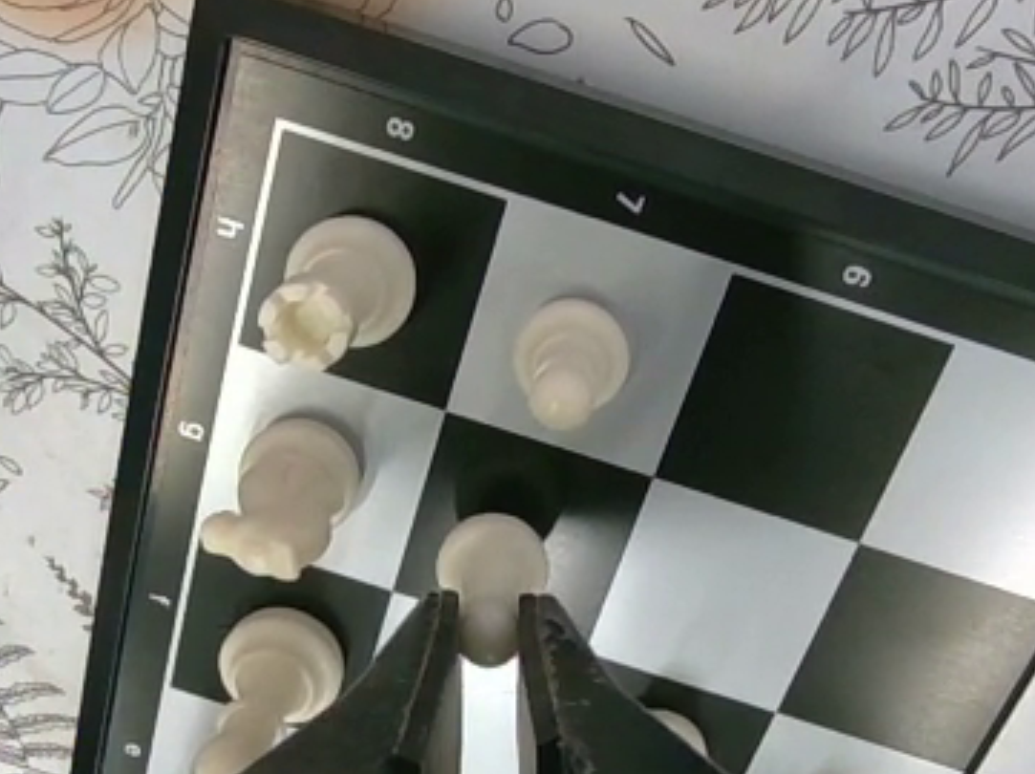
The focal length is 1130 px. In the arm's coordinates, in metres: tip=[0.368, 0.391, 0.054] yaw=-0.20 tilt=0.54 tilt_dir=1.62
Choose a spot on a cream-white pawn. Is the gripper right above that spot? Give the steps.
Cream-white pawn: pixel (491, 563)
Going straight down, the gripper lands at: (486, 615)
Error right in the image ≈ 0.000 m
Error up in the image ≈ 0.004 m
Image right, in the arm's axes = (cos(yaw), sin(yaw)) = (cos(-0.20), sin(-0.20)) = (0.980, -0.199)
Image up, in the arm's axes = (-sin(yaw), cos(yaw)) = (0.199, 0.980)
Move = error right × image right + error up × image up = 0.000 × (0.980, -0.199) + 0.004 × (0.199, 0.980) = (0.001, 0.004) m
Target = tip + move = (0.368, 0.391) + (0.001, 0.004) = (0.369, 0.395) m
Distance to move = √(0.001² + 0.004²) = 0.004 m
Lined up (within 0.02 m)? 0.004 < 0.02, so yes
